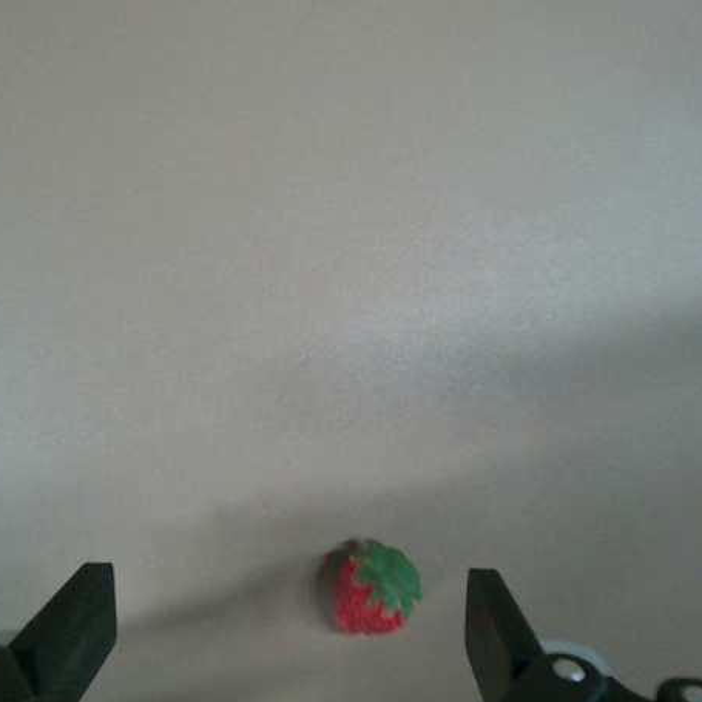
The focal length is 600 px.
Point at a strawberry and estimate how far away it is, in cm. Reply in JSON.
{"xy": [377, 593], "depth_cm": 20.6}
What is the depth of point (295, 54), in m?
0.24
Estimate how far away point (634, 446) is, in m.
0.26
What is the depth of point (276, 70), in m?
0.24
